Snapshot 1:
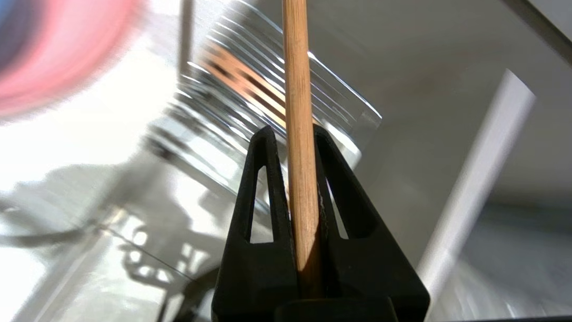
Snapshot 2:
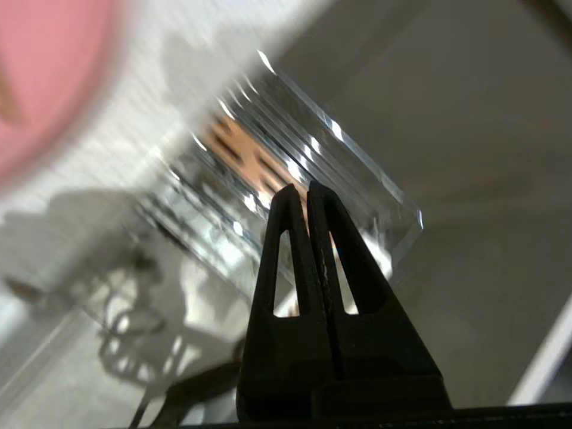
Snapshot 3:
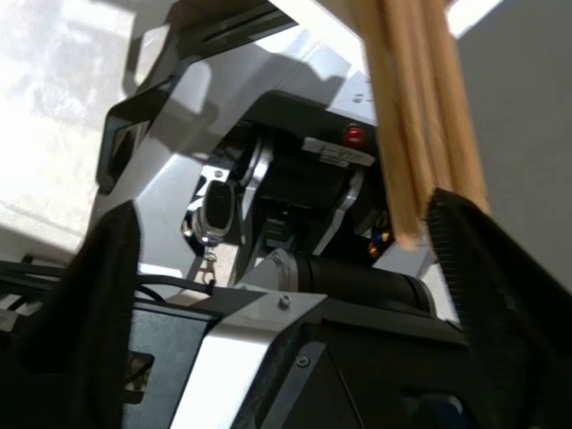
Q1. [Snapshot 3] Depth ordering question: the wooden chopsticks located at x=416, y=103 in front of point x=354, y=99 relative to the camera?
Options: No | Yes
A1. Yes

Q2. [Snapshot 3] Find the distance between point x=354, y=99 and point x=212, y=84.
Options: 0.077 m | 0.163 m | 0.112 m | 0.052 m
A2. 0.163 m

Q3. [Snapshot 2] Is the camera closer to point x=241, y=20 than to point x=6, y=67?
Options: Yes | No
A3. No

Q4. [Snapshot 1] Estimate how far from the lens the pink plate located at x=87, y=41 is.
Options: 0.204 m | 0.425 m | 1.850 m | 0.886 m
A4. 0.204 m

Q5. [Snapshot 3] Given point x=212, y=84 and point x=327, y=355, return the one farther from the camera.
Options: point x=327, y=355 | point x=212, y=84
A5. point x=212, y=84

